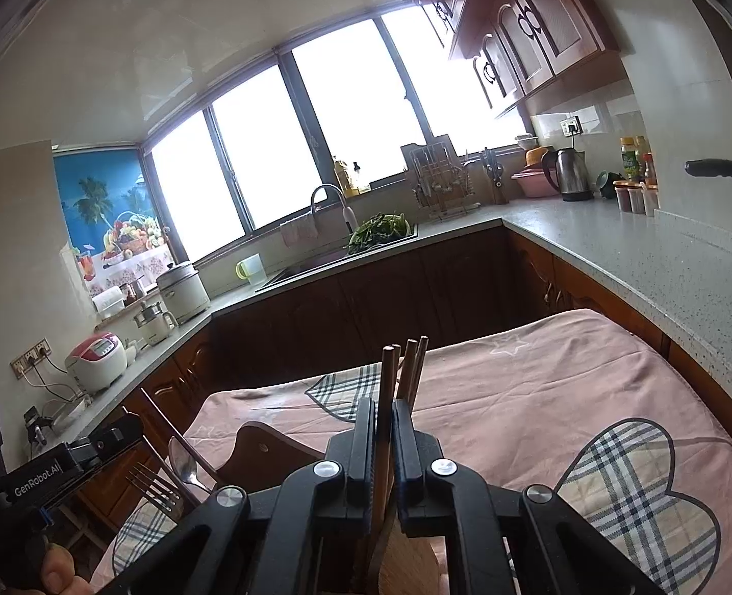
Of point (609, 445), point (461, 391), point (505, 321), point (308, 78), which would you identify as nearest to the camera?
point (609, 445)

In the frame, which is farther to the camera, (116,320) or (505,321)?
(116,320)

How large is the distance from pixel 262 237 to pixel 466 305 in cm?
131.3

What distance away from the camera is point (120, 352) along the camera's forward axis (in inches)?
40.92

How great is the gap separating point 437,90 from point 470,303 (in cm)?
138.5

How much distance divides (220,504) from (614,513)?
0.926 feet

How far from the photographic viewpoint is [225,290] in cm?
206.5

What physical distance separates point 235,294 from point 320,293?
655mm

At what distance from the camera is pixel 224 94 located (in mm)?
1772

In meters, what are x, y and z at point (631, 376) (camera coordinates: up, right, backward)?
(-0.085, 0.312, -0.262)

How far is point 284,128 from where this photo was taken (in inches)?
72.40

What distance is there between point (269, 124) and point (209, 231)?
2.989ft

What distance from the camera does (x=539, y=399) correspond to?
0.318m

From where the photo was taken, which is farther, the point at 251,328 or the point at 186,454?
the point at 251,328

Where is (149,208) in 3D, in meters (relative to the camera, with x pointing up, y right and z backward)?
(0.737, -1.691, -1.970)

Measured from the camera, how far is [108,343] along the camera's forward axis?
1005mm

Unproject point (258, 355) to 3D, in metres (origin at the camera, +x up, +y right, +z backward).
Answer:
(-0.288, -0.548, -1.512)

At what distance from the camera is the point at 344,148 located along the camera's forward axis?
1838 millimetres

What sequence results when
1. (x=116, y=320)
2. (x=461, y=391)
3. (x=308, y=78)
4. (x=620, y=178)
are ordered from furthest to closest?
(x=308, y=78) > (x=116, y=320) > (x=620, y=178) > (x=461, y=391)

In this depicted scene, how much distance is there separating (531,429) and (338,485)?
29.5 cm

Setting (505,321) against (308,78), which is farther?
(308,78)

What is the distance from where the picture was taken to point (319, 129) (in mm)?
1805

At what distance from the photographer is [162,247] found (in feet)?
6.749
